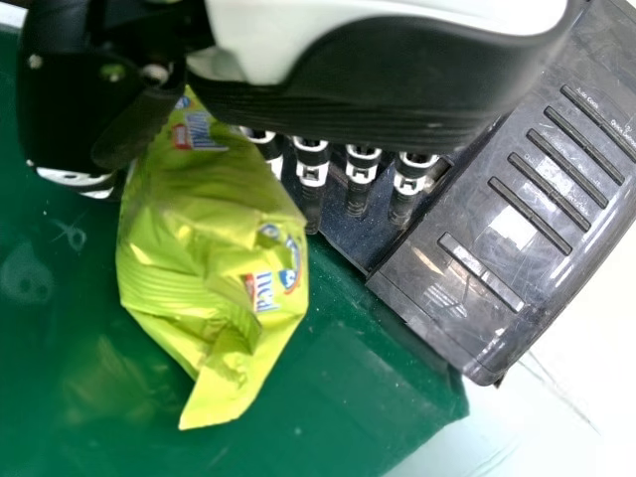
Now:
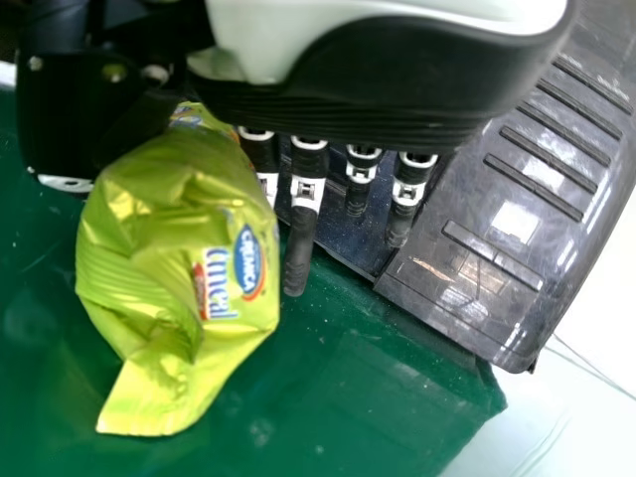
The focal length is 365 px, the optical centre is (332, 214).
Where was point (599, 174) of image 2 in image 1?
[595, 214]
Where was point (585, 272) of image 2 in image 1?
[564, 303]
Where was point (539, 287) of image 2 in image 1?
[518, 309]
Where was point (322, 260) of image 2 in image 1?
[321, 247]
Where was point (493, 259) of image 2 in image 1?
[480, 276]
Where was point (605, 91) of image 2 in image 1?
[616, 136]
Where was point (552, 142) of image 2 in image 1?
[555, 176]
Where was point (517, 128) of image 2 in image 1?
[525, 157]
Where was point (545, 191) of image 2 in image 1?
[540, 221]
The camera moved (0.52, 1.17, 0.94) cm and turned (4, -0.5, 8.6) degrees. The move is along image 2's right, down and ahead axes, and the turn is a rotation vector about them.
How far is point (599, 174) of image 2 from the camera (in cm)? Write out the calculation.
Same point in image 1: (595, 214)
Lens distortion: too large to triangulate
Depth by eye ≈ 17.1 cm
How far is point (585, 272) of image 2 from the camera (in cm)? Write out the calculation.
Same point in image 1: (564, 303)
Lens distortion: too large to triangulate
Depth by eye ≈ 17.4 cm
